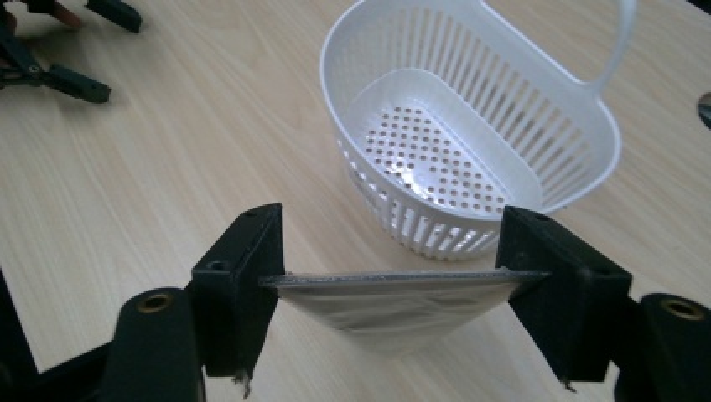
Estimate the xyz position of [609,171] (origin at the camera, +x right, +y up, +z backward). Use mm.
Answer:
(114, 13, -162)

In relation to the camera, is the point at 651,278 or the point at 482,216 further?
the point at 651,278

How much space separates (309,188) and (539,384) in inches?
7.85

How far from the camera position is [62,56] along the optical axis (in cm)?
34.2

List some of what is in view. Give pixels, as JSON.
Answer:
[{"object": "flat grey pouch", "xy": [394, 302]}]

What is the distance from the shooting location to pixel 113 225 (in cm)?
27.2

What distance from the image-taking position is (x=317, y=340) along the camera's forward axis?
236 millimetres

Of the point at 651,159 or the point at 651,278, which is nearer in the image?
the point at 651,278

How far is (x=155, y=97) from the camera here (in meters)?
0.319

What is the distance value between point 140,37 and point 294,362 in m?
0.331

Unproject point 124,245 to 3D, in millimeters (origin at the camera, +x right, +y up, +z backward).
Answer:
(-169, -33, -266)

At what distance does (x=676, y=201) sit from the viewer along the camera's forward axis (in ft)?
0.870

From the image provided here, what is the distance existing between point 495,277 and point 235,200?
0.771ft

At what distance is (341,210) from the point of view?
270mm

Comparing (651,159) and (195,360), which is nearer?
(195,360)

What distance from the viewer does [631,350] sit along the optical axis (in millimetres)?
63

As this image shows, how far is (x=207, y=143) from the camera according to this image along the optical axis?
298mm

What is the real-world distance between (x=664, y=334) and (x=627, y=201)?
0.260m
